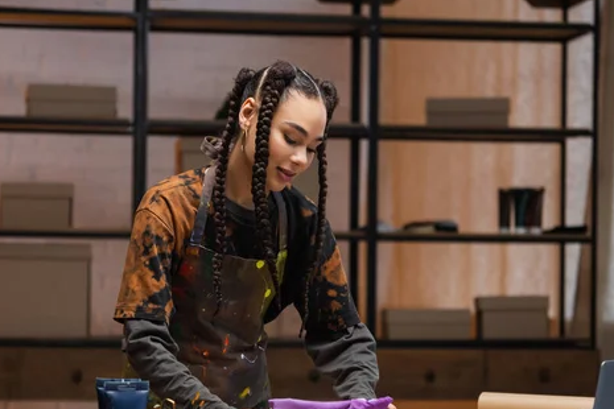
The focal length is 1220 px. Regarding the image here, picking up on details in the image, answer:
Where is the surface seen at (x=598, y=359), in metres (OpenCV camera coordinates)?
(1.04, 0.55, 4.36)

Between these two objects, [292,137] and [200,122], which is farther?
[200,122]

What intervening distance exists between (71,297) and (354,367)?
2.12 m

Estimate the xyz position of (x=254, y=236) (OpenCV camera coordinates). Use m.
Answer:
(-0.10, 0.06, 2.36)

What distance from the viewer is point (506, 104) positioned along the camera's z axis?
4.49 meters

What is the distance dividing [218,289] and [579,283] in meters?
2.60

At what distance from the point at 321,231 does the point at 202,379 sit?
37cm

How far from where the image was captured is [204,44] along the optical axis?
5309 mm

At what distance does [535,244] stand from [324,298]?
2.70 m

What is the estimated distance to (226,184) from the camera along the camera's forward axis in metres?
2.33

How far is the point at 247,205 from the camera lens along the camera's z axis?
2355mm

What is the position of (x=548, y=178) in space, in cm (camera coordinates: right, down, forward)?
(98, -10, 496)

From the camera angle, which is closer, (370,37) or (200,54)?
(370,37)

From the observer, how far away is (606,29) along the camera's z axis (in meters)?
4.39

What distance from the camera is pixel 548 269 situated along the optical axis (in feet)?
16.2

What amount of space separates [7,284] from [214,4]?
1.69 meters

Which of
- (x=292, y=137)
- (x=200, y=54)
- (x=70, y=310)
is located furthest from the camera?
(x=200, y=54)

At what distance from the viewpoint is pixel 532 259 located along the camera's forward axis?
16.4 ft

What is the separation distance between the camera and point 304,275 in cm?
242

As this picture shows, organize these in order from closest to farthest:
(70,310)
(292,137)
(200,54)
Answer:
(292,137) → (70,310) → (200,54)

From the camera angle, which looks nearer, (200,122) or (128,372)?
(128,372)

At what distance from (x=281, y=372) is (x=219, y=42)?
5.67 feet

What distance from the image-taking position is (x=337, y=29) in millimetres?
4671
